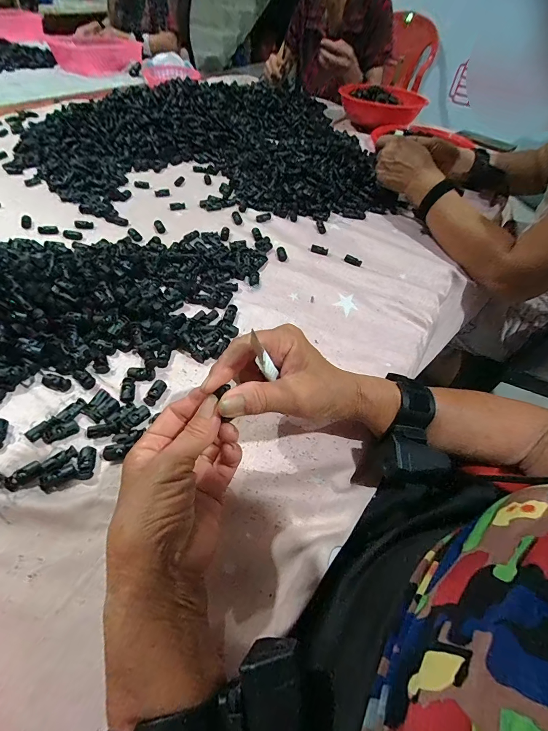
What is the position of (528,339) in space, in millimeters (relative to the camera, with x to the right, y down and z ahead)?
(435, -45, 574)

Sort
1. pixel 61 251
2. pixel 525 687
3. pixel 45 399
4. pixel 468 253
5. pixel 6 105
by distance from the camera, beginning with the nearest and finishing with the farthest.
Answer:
pixel 525 687, pixel 45 399, pixel 61 251, pixel 468 253, pixel 6 105

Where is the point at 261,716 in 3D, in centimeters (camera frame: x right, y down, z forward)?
(-0.7, 18.5, 17.7)

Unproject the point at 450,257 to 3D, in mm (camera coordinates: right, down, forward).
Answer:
(283, -173, 538)

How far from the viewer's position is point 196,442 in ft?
0.735

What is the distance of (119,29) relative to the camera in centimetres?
122.0

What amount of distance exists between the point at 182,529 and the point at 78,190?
0.628 metres

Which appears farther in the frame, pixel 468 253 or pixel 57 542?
pixel 468 253

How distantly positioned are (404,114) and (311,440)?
0.899 m

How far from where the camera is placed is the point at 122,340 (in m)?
0.381

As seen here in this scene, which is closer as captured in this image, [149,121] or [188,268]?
[188,268]

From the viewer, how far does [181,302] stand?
433mm

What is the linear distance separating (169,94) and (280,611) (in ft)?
3.159

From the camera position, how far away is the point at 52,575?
0.807 ft

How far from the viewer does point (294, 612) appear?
0.240 metres

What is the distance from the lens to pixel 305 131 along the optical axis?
2.711 feet

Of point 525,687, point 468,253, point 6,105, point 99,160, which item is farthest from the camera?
point 6,105

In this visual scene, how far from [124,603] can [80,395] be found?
22.2 centimetres

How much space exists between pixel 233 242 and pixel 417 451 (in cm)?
40.2

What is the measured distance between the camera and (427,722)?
0.150 metres

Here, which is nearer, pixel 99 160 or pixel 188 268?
pixel 188 268

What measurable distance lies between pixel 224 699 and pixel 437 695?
4.22 inches

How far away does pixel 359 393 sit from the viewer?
0.284m
